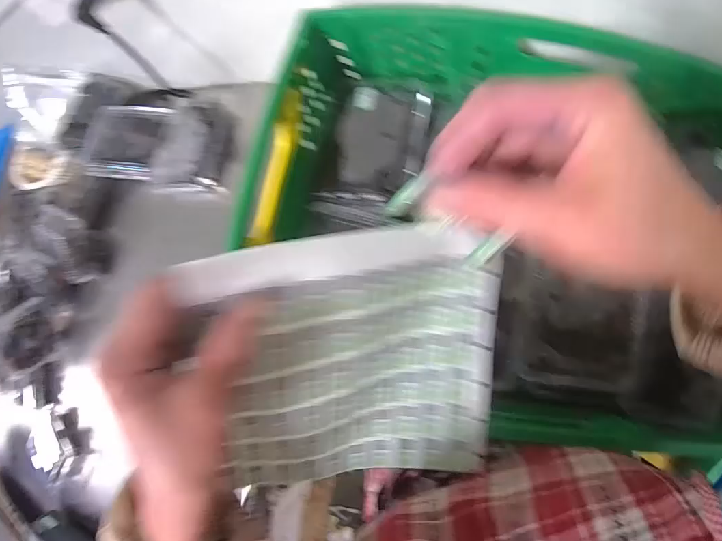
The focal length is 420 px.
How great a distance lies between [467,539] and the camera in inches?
8.11

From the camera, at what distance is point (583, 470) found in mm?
213

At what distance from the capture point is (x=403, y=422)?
0.994 ft

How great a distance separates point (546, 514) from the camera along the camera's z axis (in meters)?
0.187

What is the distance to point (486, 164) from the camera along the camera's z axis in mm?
172

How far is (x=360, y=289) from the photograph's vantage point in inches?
9.54

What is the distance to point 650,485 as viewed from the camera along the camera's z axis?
168 millimetres

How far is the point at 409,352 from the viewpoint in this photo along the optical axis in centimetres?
29.0

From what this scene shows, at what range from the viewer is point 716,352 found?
15.2 cm
